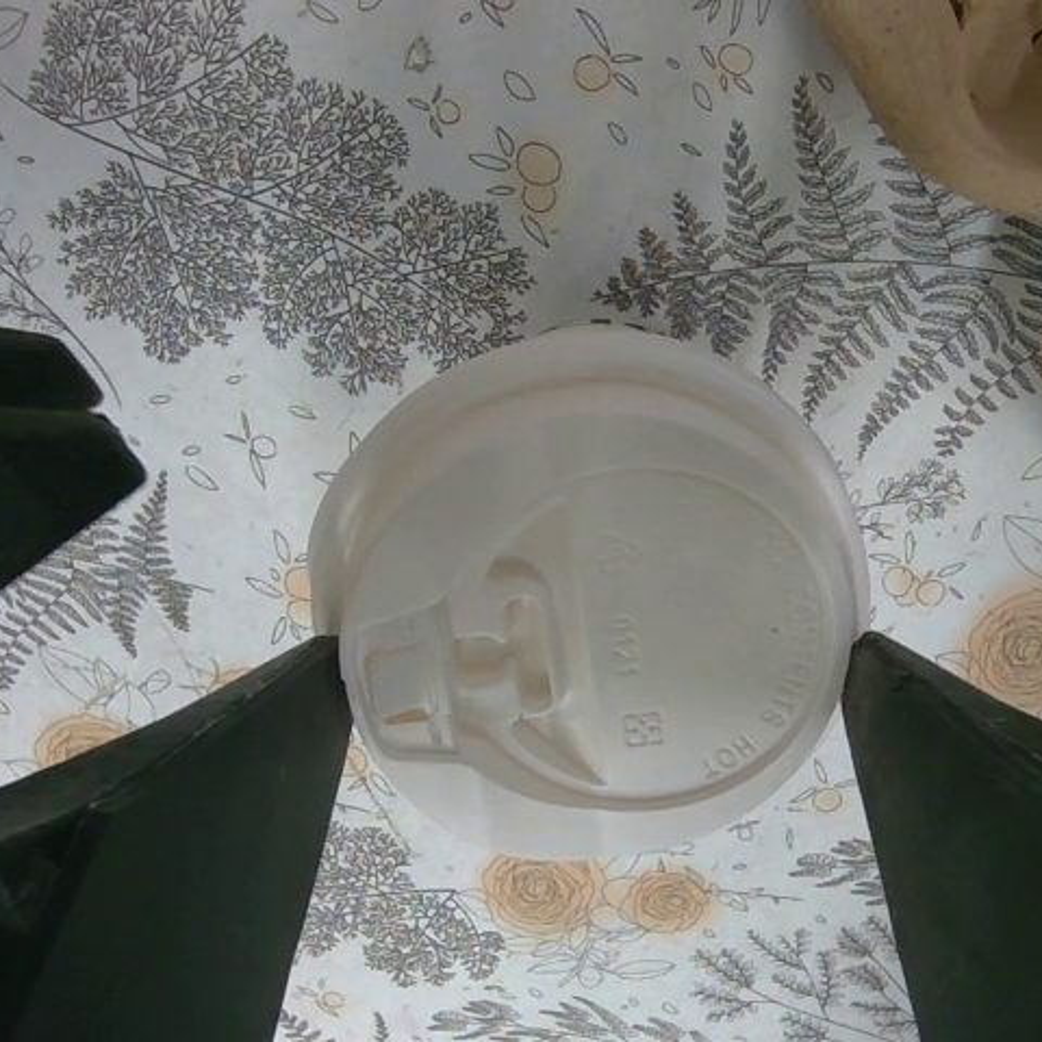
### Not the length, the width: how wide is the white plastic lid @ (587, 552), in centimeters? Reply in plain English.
The white plastic lid @ (587, 552) has a width of 8.0 cm.

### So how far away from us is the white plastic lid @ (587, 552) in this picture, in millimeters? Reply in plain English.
The z-distance from the camera to the white plastic lid @ (587, 552) is 135 mm.

